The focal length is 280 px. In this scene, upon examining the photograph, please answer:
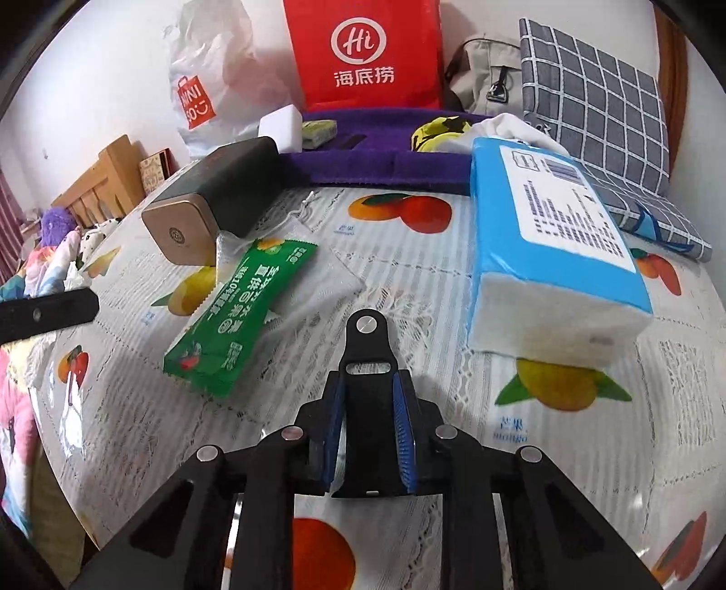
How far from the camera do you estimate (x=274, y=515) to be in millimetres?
46

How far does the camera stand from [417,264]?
0.176 metres

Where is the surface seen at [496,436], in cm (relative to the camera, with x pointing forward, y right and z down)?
(10.4, 5.5, 5.6)

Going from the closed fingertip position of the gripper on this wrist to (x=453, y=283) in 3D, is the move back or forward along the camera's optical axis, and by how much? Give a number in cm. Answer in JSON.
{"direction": "forward", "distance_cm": 3.3}

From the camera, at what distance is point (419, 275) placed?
169 mm

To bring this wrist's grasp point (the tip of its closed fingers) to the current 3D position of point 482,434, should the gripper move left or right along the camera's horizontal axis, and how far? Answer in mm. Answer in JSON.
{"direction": "right", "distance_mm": 48}

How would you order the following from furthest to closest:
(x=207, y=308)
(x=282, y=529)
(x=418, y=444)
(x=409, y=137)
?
1. (x=409, y=137)
2. (x=207, y=308)
3. (x=418, y=444)
4. (x=282, y=529)

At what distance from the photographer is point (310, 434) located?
0.255 feet

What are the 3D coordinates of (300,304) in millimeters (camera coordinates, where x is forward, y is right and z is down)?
(162, -41, -2)

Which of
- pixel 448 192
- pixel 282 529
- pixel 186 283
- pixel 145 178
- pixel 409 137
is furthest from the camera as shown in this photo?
pixel 145 178

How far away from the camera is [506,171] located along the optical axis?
13.3 cm

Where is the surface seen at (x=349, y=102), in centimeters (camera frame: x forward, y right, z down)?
(36.1, -3.2, -33.2)

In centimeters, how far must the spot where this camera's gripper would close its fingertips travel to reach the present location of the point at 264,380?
5.5

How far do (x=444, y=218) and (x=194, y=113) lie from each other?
461mm

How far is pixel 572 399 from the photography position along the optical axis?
0.351ft

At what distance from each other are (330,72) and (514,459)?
50.1 cm

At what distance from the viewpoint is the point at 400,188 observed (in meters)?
0.237

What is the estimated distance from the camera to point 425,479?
0.064 m

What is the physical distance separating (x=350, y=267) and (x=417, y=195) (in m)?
0.100

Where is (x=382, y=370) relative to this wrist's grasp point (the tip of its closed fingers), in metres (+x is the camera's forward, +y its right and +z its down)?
(0.000, 0.005, -0.008)

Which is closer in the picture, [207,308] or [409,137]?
[207,308]

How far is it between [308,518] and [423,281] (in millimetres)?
141

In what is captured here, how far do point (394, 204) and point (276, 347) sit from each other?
5.89 inches

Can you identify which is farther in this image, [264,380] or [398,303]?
[398,303]

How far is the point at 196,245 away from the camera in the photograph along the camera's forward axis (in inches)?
7.20

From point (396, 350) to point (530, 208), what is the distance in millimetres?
96
